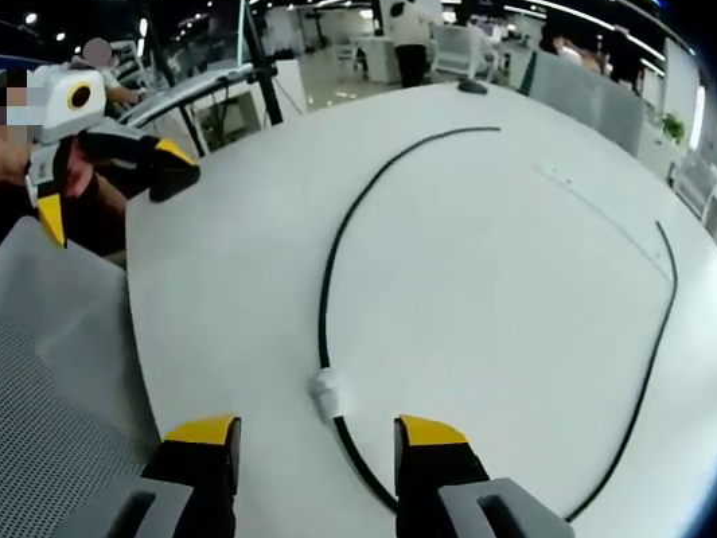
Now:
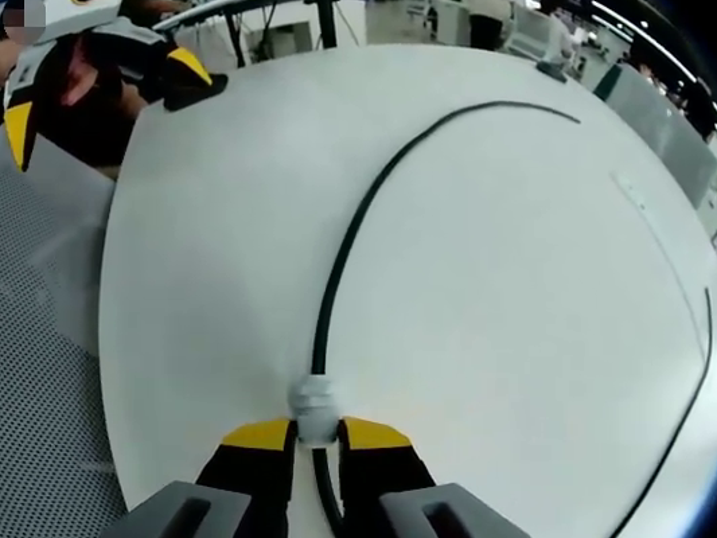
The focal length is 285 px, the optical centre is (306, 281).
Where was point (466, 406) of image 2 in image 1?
[441, 366]
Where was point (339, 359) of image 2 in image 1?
[340, 357]
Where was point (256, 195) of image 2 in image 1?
[251, 261]
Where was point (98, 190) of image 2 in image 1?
[111, 275]
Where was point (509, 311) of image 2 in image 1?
[456, 295]
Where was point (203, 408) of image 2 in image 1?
[248, 416]
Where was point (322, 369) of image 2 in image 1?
[327, 363]
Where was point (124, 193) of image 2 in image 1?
[136, 275]
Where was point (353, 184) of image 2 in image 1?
[321, 238]
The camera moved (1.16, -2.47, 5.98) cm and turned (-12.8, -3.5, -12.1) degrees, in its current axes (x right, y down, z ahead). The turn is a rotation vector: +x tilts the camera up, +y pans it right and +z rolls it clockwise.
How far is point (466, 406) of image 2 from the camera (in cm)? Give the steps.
Same point in image 1: (441, 366)
Lens distortion: too large to triangulate
Depth ≈ 11.5 cm
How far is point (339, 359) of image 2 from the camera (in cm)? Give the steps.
Same point in image 1: (340, 357)
Lens distortion: small
With the camera's turn undone = (340, 357) rotated by (12.8, 3.5, 12.1) degrees = (347, 299)
Disparity in y = 299 − 359 = -60 px
Pixels from centre = 299 − 281 = 18 px
Depth = (focal length × move down − pixels from centre × move ahead) ÷ disparity = (285 × (-2.47) − 18 × 5.98) ÷ (-60) = (-703.95 − 107.64) ÷ (-60) = -811.59 ÷ (-60) = 13.5 cm
